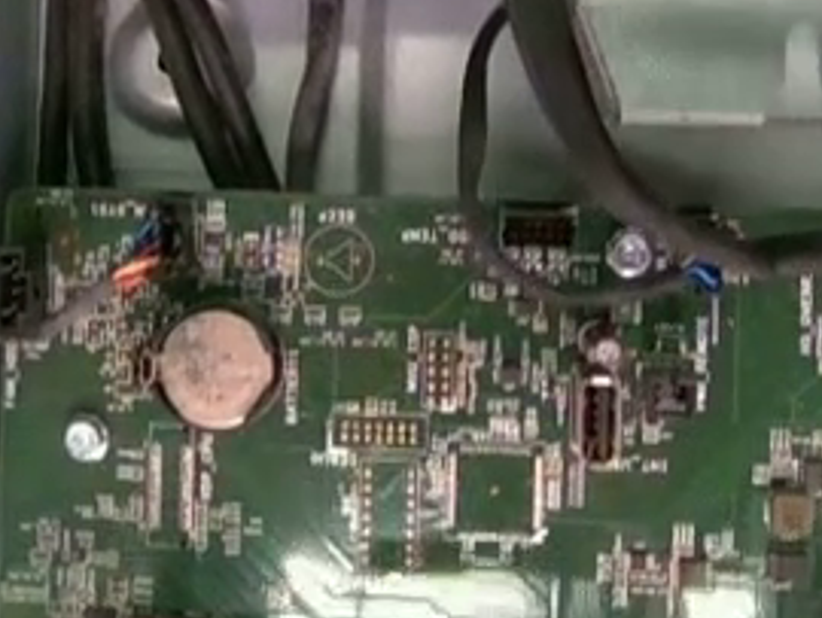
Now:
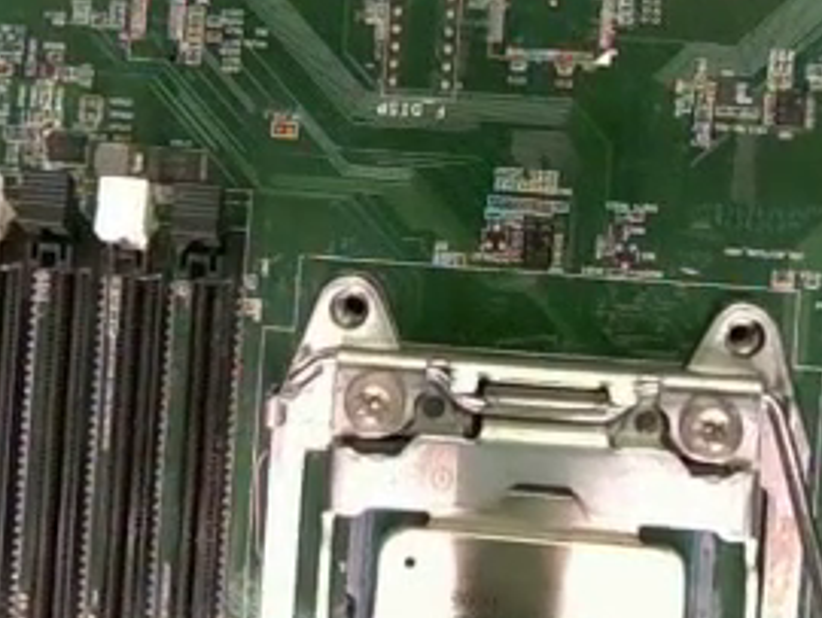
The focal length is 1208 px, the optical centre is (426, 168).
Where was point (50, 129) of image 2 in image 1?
[85, 604]
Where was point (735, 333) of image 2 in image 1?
out of view
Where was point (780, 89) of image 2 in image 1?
[683, 557]
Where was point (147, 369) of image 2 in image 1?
out of view
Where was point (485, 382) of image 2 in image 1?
out of view
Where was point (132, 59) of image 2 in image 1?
[150, 545]
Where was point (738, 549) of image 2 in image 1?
out of view
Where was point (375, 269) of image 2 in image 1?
out of view
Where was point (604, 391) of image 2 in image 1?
out of view
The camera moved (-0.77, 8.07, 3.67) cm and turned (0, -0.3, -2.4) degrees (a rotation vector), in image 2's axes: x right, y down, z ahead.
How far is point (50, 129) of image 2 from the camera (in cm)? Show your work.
Match in image 1: (85, 604)
Lens distortion: small
Corrected for the turn = (85, 604) rotated by (0, 0.3, 2.4) degrees = (74, 589)
Shift in y = 589 − 129 = 460 px
Pixels from centre = 589 − 168 = 421 px
Depth = (focal length × move down − pixels from centre × move ahead) ÷ shift = (1208 × 8.07 − 421 × 3.67) ÷ 460 = (9748.56 − 1545.07) ÷ 460 = 8203.49 ÷ 460 = 17.8 cm
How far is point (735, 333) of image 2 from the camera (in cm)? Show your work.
Match in image 1: out of view, so can't triangulate
Depth ≈ 17.1 cm
